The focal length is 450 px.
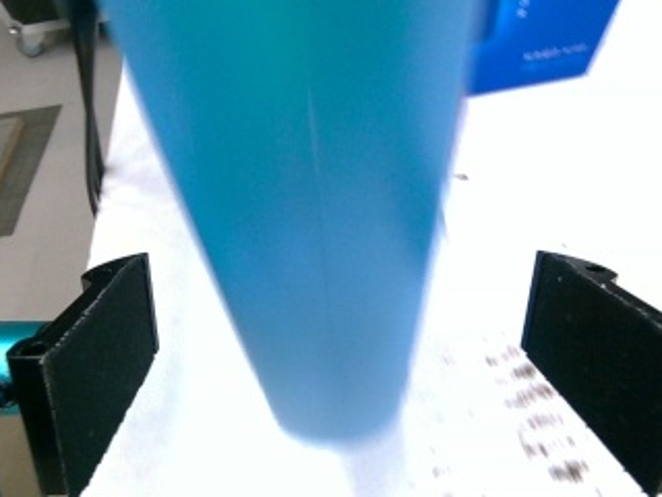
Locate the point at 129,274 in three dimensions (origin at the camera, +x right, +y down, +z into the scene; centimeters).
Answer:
(-4.3, 0.6, 9.2)

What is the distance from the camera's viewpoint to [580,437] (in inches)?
8.26

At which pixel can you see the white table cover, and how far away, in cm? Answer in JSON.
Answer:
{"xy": [578, 208], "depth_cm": 29.3}

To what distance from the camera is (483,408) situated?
0.219 meters

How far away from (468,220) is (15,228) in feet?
4.529

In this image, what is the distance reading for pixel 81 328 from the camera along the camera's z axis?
0.070 metres

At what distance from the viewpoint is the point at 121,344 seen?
0.085 m

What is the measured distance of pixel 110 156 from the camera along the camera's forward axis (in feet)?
1.144

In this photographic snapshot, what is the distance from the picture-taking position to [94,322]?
2.93 inches

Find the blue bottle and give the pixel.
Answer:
(309, 187)

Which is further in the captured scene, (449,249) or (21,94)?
(21,94)

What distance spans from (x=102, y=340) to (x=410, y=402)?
0.175m

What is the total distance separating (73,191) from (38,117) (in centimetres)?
50.0

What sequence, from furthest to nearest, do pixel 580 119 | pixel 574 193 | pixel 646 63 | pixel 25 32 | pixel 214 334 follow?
pixel 25 32 > pixel 646 63 > pixel 580 119 > pixel 574 193 > pixel 214 334

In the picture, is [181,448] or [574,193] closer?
[181,448]

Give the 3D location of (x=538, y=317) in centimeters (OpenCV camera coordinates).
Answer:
(4.5, 1.5, 10.2)

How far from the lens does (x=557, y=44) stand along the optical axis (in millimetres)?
343

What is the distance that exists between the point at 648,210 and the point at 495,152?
9.7 centimetres

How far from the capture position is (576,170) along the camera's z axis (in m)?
0.313
